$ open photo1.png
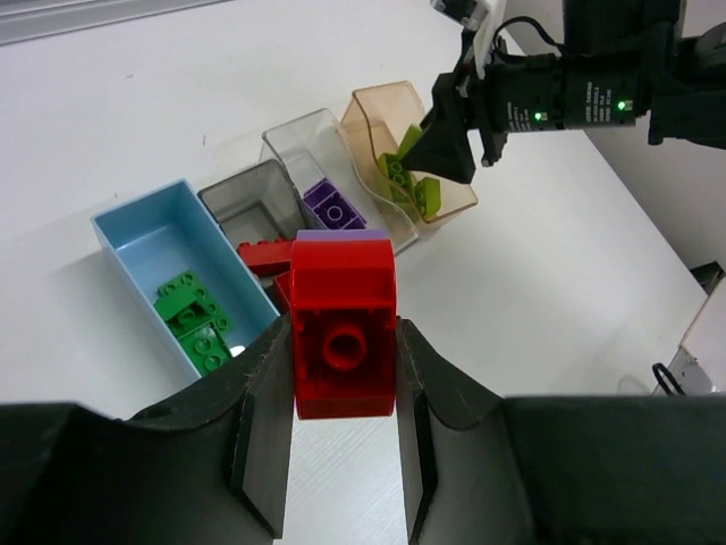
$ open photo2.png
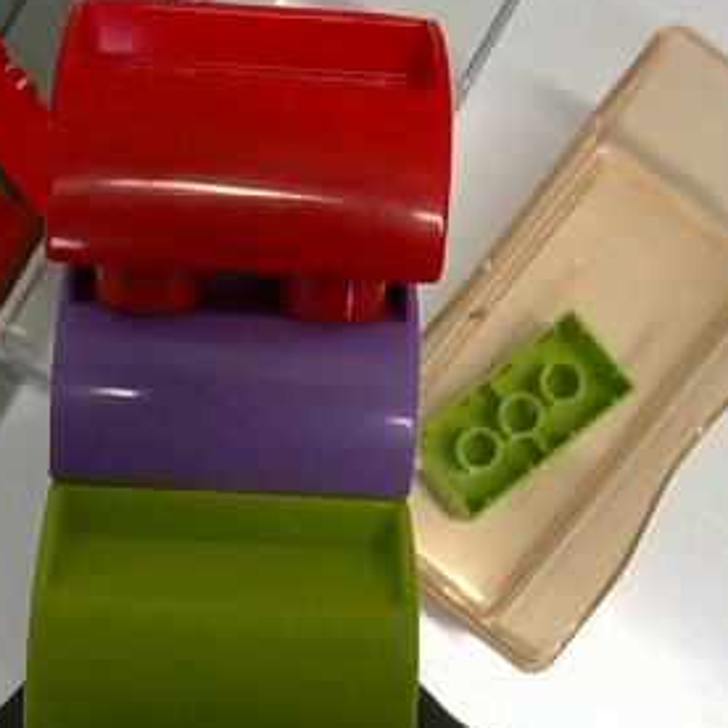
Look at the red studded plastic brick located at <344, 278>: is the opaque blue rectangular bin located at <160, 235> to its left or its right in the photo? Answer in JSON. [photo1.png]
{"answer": "left"}
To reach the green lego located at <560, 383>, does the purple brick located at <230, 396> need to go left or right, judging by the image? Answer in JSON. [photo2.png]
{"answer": "right"}
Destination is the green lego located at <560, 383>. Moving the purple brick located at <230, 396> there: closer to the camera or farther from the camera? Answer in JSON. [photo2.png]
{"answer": "farther"}
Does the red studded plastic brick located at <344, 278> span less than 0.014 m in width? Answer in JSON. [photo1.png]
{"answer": false}
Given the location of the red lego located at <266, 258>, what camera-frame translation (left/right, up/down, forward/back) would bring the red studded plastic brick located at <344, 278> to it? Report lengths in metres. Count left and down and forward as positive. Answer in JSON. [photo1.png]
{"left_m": 0.082, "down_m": -0.015, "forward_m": 0.256}
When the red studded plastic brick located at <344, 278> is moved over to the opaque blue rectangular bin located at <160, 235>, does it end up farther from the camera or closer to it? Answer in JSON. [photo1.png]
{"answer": "farther"}
